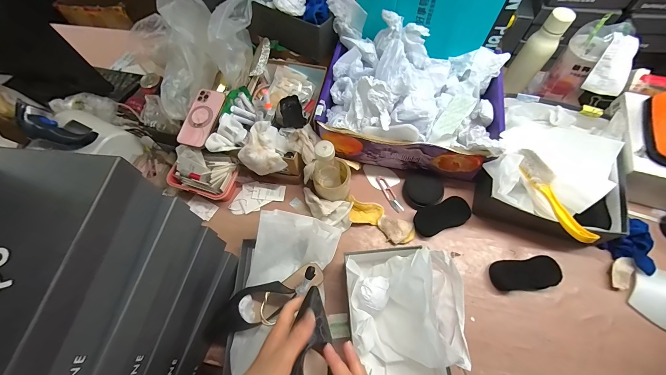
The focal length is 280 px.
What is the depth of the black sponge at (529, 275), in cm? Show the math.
Opposite edges: (489, 278), (561, 269)
Real span ≈ 15.3 cm
Span in pixels = √((561 − 489)² + (278 − 269)²) = 73 px
Distance from the camera = focal length × real span / span in pixels = 280 × 15.3 / 73 = 58.7 cm
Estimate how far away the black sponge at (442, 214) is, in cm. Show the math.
Opposite edges: (414, 228), (469, 207)
Real span ≈ 13.7 cm
Span in pixels = √((469 − 414)² + (228 − 207)²) = 59 px
Distance from the camera = focal length × real span / span in pixels = 280 × 13.7 / 59 = 65.0 cm
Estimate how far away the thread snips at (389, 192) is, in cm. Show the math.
Opposite edges: (377, 176), (400, 212)
Real span ≈ 10.5 cm
Span in pixels = √((400 − 377)² + (212 − 176)²) = 43 px
Distance from the camera = focal length × real span / span in pixels = 280 × 10.5 / 43 = 68.4 cm
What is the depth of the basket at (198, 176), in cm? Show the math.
Opposite edges: (172, 166), (235, 187)
Real span ≈ 16.4 cm
Span in pixels = √((235 − 172)² + (187 − 166)²) = 66 px
Distance from the camera = focal length × real span / span in pixels = 280 × 16.4 / 66 = 69.6 cm
